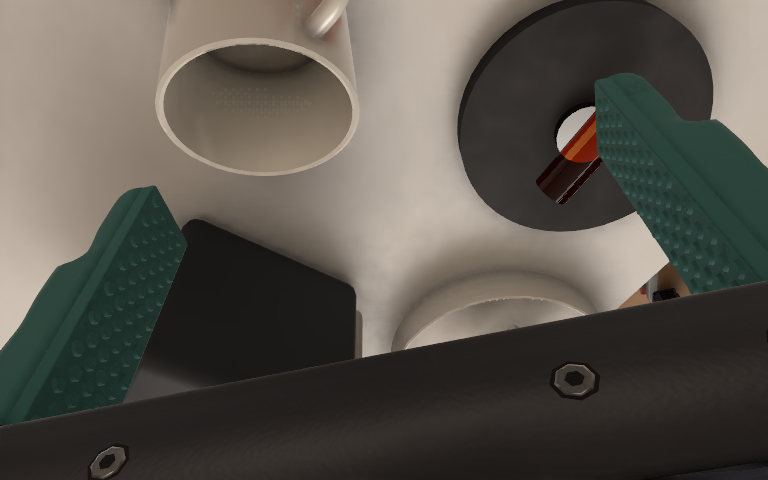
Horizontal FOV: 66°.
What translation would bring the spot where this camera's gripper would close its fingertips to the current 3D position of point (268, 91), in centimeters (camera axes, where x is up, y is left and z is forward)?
(8.3, 7.7, 25.4)

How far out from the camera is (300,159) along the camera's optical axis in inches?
14.79

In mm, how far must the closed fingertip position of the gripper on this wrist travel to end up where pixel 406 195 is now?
331

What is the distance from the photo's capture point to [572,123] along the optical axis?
419mm

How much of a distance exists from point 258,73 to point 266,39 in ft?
0.438

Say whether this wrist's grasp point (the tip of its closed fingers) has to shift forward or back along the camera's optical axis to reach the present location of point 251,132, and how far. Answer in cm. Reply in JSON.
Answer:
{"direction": "forward", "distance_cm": 23.5}

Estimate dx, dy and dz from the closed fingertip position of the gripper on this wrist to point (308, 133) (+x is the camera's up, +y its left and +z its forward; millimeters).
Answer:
(50, 46, 231)

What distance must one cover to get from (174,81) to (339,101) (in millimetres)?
97

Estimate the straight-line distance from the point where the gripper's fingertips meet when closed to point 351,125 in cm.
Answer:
19.8

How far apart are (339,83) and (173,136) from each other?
0.106 meters

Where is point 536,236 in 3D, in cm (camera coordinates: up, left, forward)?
(0.3, -13.1, 50.9)

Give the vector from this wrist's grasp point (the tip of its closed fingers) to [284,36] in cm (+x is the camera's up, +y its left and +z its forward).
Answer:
(8.1, 4.6, 13.7)

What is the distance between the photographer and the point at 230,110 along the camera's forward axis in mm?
388

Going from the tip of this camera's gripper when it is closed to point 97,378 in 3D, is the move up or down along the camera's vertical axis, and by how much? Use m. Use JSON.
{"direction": "down", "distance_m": 0.045}

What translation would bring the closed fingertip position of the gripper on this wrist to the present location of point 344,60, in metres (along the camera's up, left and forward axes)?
(0.078, 0.019, 0.166)

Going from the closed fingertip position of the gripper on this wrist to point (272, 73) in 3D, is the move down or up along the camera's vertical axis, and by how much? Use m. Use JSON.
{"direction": "up", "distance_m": 0.098}

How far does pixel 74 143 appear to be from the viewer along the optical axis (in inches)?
17.63

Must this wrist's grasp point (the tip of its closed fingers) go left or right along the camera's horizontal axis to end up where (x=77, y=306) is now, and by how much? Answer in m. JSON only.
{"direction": "left", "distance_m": 0.057}

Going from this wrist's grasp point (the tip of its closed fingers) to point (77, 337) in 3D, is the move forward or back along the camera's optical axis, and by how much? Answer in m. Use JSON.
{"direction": "back", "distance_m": 0.041}

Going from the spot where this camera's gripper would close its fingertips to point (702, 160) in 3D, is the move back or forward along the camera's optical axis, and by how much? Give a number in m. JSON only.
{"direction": "back", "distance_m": 0.049}
